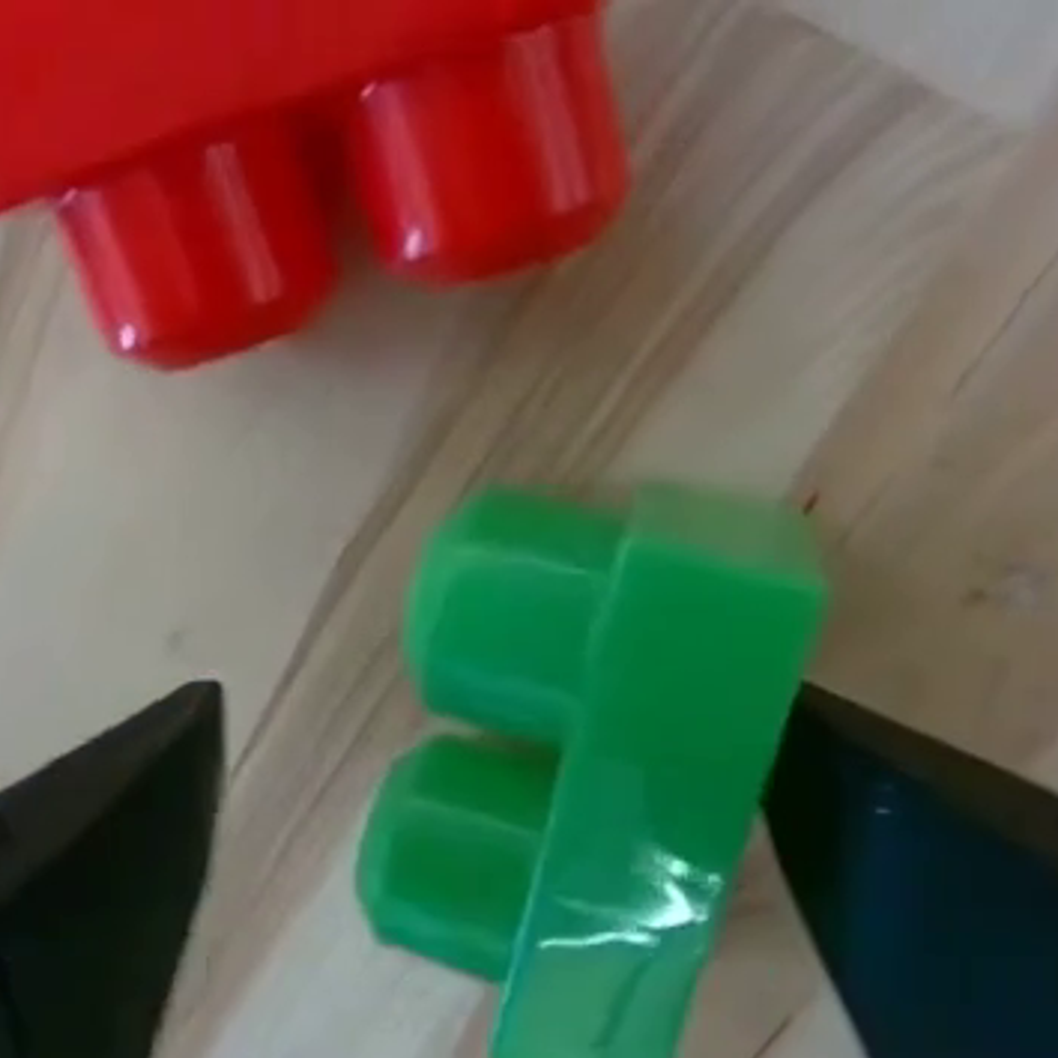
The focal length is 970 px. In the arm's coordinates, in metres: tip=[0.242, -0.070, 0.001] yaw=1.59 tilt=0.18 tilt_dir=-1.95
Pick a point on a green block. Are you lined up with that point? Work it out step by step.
Green block: pixel (593, 760)
Where the gripper would land: (495, 716)
Error right in the picture ≈ 0.011 m
Error up in the picture ≈ 0.005 m, after correcting for the viewing angle (in raw pixels, the point is below the landing spot)
Picture right, in the arm's axes = (cos(yaw), sin(yaw)) = (cos(1.59), sin(1.59)) = (-0.019, 1.000)
Picture up, in the arm's axes = (-sin(yaw), cos(yaw)) = (-1.000, -0.019)
Move = error right × picture right + error up × picture up = 0.011 × (-0.019, 1.000) + 0.005 × (-1.000, -0.019) = (-0.005, 0.011) m
New position = tip + move = (0.242, -0.070) + (-0.005, 0.011) = (0.237, -0.059) m
Length of the move = √((-0.005)² + 0.011²) = 0.012 m
Lined up (within 0.02 m)? 0.012 < 0.02, so yes
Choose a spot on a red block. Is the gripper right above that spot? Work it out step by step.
Red block: pixel (264, 124)
Where the gripper would land: (495, 716)
Error right in the picture ≈ -0.021 m
Error up in the picture ≈ 0.061 m
Picture right, in the arm's axes = (cos(yaw), sin(yaw)) = (cos(1.59), sin(1.59)) = (-0.019, 1.000)
Picture up, in the arm's axes = (-sin(yaw), cos(yaw)) = (-1.000, -0.019)
Move = error right × picture right + error up × picture up = -0.021 × (-0.019, 1.000) + 0.061 × (-1.000, -0.019) = (-0.061, -0.022) m
New position = tip + move = (0.242, -0.070) + (-0.061, -0.022) = (0.181, -0.092) m
Length of the move = √((-0.061)² + (-0.022)²) = 0.065 m
Lined up (within 0.02 m)? 0.065 ≥ 0.02, so no
